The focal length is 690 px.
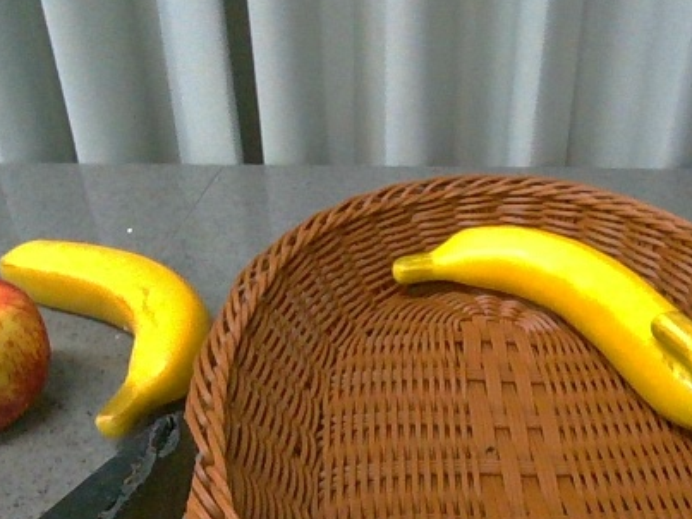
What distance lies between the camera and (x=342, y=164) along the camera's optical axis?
66.4 centimetres

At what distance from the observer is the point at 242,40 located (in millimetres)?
611

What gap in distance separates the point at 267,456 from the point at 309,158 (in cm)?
42.8

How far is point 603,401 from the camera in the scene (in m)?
0.32

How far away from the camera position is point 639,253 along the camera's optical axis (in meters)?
0.38

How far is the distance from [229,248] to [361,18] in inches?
9.81

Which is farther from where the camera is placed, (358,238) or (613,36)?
(613,36)

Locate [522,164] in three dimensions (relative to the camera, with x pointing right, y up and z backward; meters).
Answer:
(0.169, 0.091, -0.645)

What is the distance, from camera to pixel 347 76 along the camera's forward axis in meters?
0.63

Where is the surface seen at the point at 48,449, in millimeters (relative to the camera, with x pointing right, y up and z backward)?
(-138, -88, -324)

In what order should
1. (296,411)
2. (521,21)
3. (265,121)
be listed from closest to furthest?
(296,411), (521,21), (265,121)

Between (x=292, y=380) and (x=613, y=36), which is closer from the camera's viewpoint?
(x=292, y=380)

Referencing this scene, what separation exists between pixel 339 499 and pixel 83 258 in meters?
0.23

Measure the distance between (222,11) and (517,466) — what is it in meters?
0.46

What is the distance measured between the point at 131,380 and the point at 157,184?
0.31m

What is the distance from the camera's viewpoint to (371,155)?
2.149 feet

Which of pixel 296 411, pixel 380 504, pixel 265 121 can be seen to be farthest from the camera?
pixel 265 121

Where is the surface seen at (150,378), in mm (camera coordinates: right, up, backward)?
(-91, -56, -323)

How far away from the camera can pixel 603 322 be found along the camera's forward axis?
331mm

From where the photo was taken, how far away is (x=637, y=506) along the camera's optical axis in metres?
0.26

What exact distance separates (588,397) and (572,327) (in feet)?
0.19

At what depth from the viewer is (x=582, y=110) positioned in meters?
0.63

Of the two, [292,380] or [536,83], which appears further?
[536,83]
